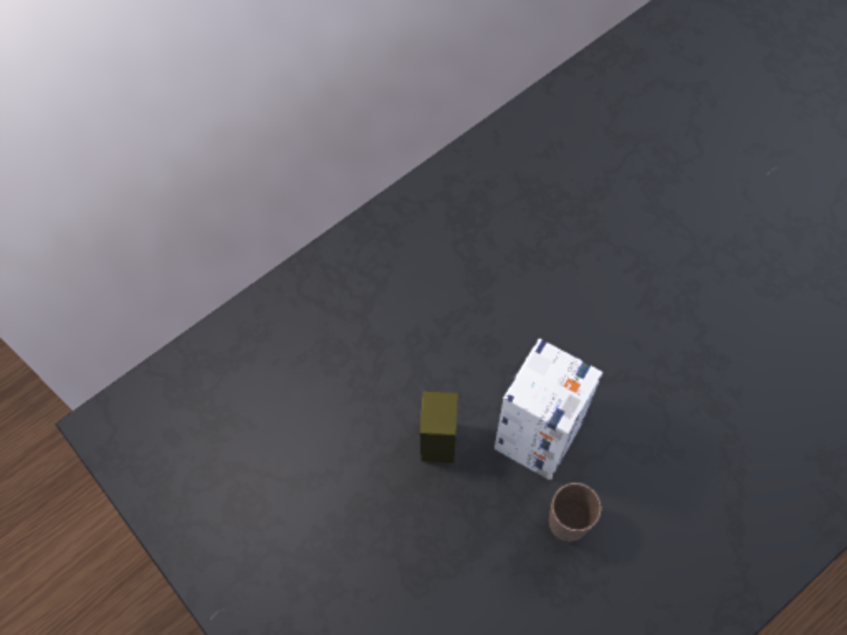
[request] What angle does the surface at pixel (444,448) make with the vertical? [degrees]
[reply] About 0 deg
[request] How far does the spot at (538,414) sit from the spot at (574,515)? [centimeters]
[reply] About 16.8 cm
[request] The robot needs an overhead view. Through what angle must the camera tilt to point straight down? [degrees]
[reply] About 24 deg
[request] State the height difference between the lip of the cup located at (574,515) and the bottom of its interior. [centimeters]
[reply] About 5.7 cm
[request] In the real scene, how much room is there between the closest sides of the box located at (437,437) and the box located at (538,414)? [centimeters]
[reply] About 3.9 cm
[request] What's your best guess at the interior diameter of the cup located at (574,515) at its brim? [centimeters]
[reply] About 4.2 cm
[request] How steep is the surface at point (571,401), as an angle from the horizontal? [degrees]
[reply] About 1 deg
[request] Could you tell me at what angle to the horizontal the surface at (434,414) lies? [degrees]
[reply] About 0 deg
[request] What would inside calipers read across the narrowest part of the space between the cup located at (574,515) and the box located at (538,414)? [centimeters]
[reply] About 2.1 cm
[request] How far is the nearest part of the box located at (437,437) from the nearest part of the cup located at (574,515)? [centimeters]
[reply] About 10.3 cm
